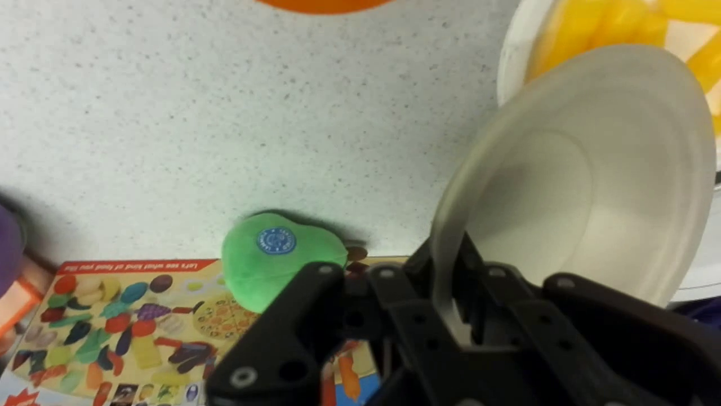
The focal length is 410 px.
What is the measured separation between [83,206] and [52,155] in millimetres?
46

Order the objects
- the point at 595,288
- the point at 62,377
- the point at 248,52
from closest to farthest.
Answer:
the point at 595,288 → the point at 248,52 → the point at 62,377

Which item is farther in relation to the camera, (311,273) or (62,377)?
(62,377)

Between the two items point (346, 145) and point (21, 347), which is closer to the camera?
point (346, 145)

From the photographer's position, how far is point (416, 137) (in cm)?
23.7

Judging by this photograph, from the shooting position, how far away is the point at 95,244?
312mm

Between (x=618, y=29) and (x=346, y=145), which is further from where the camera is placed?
(x=346, y=145)

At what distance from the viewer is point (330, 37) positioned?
0.191 meters

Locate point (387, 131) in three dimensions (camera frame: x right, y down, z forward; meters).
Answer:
(0.014, -0.041, 0.234)

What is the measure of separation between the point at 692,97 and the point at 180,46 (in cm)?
21.5

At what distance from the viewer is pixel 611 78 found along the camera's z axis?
14.3cm

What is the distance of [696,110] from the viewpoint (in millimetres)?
160

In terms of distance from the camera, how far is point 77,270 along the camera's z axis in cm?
31.8

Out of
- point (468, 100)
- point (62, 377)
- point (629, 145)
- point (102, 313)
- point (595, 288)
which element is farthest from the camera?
point (102, 313)

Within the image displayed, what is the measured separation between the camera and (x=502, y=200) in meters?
0.180

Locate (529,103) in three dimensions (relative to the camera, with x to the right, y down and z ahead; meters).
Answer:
(0.053, -0.032, 0.131)

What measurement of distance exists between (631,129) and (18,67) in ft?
0.920

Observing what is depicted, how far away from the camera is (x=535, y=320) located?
9.6 cm

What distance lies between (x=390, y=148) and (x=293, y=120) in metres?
0.058

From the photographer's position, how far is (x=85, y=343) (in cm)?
27.8

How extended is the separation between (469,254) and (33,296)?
1.066 feet

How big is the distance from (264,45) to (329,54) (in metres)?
0.031

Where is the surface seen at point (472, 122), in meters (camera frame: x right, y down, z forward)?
(0.061, -0.045, 0.229)
